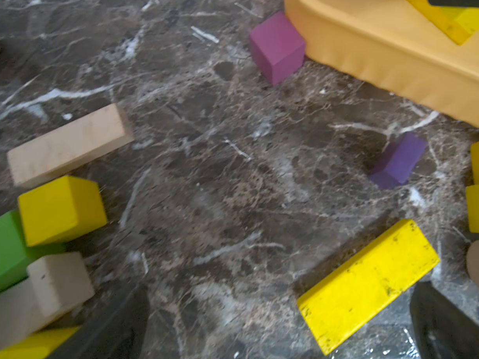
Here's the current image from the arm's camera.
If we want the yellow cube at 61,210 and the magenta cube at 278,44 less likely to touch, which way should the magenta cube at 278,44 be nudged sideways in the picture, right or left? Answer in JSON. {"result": "right"}
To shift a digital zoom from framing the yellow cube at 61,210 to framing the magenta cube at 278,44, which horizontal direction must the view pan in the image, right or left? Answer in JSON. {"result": "right"}
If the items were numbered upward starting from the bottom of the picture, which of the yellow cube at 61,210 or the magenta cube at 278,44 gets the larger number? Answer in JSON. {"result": "the magenta cube"}
